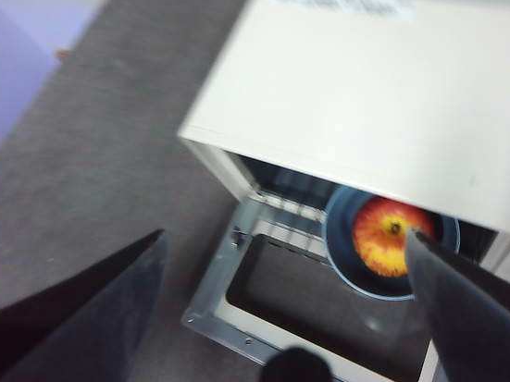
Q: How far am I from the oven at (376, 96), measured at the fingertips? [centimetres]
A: Around 24.1 cm
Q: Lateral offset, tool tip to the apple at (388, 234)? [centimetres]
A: Right 8.4 cm
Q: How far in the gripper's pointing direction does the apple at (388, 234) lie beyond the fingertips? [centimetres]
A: Around 19.5 cm
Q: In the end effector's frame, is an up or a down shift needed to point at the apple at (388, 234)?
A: Down
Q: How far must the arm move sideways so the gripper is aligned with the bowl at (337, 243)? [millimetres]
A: Right 44 mm
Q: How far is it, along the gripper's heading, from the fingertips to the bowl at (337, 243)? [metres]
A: Around 0.214 m
